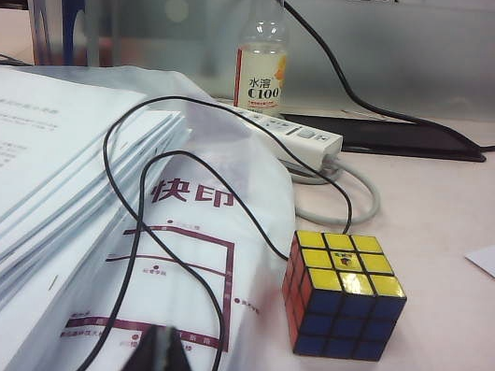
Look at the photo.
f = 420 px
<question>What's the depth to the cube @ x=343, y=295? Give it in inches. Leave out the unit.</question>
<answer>9.8</answer>
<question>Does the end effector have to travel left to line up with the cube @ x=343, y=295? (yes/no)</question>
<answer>No</answer>
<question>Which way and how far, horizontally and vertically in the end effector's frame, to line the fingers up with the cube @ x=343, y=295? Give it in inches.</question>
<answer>right by 3.5 and down by 4.3</answer>
